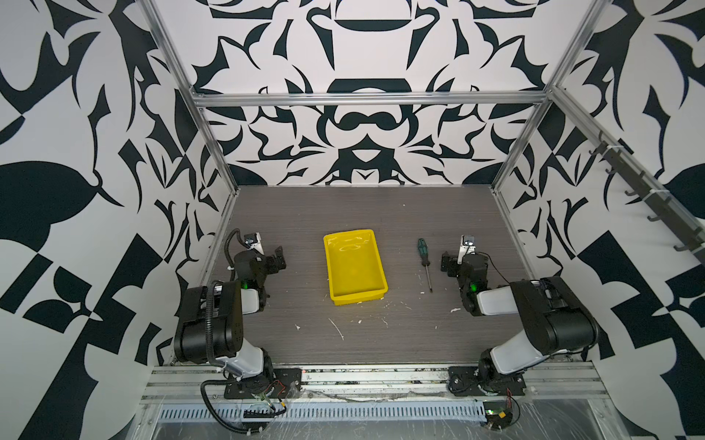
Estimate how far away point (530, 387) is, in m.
0.74
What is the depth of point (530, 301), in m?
0.49
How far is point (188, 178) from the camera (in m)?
0.96
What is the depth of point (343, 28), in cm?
80.6
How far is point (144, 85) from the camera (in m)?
0.76
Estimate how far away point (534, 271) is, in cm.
102.8
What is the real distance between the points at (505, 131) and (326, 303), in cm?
92.0
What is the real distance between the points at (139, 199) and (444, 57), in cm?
97.4
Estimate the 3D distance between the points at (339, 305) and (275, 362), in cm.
23.8
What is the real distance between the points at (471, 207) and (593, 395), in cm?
70.2
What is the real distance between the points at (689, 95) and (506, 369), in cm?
67.9
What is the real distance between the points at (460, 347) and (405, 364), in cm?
17.2
